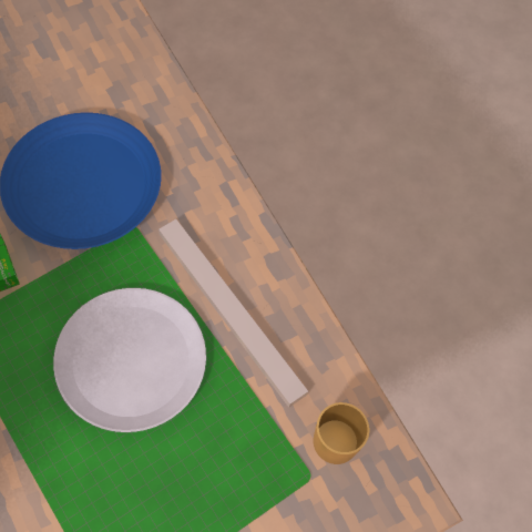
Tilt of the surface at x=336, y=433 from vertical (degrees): 90 degrees
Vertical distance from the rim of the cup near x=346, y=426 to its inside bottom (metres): 0.05 metres
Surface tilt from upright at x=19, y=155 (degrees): 53 degrees
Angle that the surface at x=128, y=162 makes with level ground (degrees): 0 degrees
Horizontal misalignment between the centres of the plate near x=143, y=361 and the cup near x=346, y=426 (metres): 0.21 metres
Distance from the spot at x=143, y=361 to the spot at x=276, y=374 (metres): 0.13 metres
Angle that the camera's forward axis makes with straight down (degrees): 27 degrees
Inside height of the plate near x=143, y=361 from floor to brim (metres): 0.01 metres
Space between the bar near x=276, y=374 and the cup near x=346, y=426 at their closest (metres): 0.03 metres
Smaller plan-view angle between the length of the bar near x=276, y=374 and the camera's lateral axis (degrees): 54 degrees
